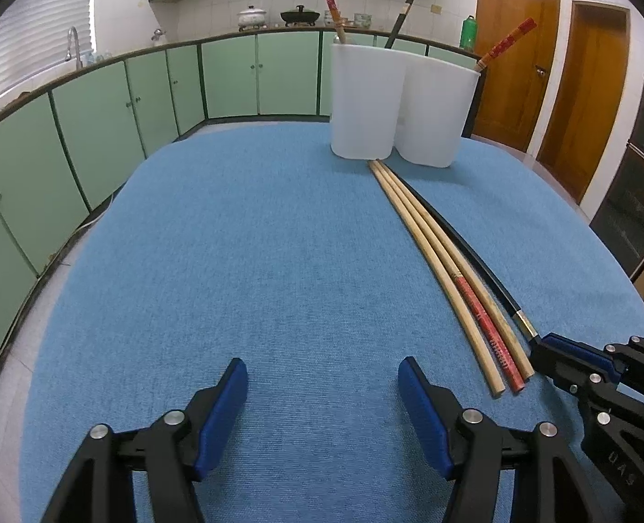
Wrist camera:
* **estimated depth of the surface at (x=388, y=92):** 22 centimeters
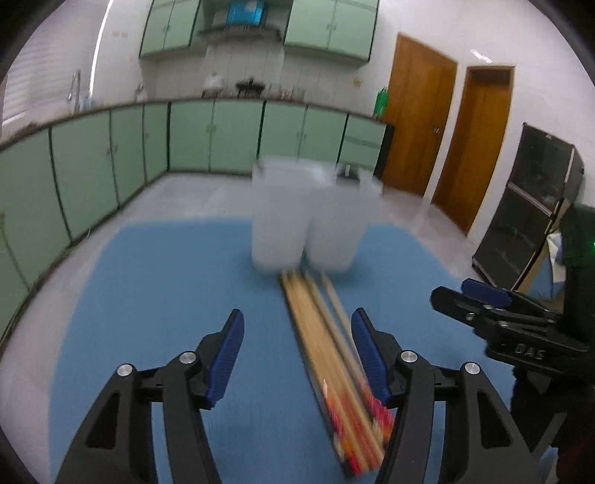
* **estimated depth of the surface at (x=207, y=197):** 161 centimeters
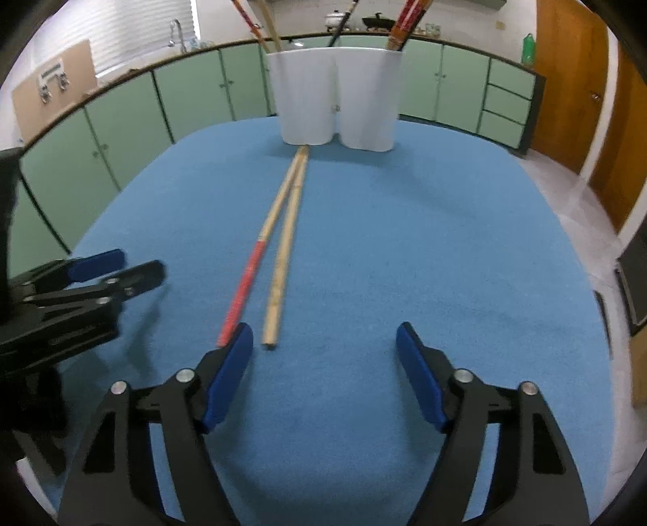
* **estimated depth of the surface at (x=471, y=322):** 13 centimeters
